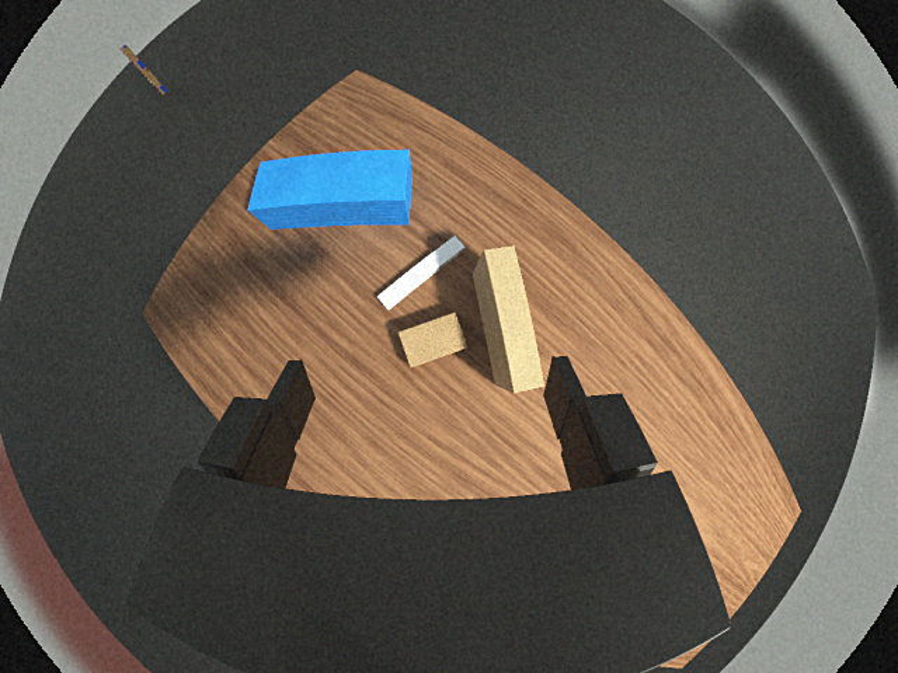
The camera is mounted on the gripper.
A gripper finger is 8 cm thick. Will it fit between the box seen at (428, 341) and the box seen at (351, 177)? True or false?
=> True
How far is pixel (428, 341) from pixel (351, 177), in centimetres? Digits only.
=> 23
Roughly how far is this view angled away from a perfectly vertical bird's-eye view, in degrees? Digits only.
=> 5
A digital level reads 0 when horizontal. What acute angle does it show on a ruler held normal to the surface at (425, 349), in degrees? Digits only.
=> 90
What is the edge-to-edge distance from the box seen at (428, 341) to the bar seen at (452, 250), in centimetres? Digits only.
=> 4
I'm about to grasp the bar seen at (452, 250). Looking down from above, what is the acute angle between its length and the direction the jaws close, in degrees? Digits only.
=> 39
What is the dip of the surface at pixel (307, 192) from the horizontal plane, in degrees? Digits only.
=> 0
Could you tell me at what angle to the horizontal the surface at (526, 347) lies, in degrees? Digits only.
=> 0
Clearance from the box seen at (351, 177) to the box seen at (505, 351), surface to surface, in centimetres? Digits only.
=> 11
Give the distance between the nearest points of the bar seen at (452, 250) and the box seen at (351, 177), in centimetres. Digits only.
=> 6
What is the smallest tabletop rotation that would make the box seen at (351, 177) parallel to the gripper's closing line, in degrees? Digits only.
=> 3
